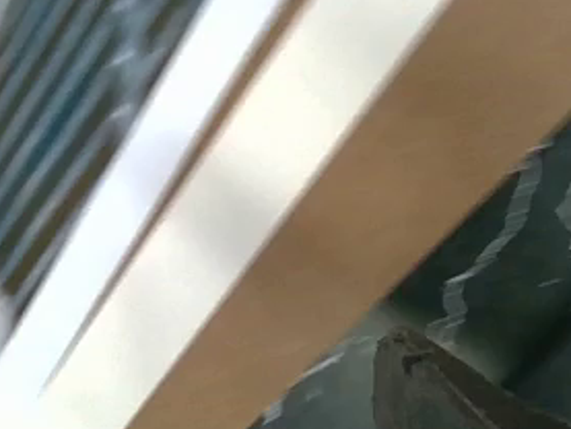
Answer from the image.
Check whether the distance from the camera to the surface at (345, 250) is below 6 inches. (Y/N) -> N
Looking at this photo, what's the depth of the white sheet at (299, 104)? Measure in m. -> 0.211 metres
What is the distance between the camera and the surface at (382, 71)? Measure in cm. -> 20.4 centimetres
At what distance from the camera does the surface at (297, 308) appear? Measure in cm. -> 22.0 centimetres
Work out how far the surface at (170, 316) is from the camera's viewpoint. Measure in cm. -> 23.0 centimetres
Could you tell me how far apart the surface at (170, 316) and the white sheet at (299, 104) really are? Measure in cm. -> 6.5 centimetres
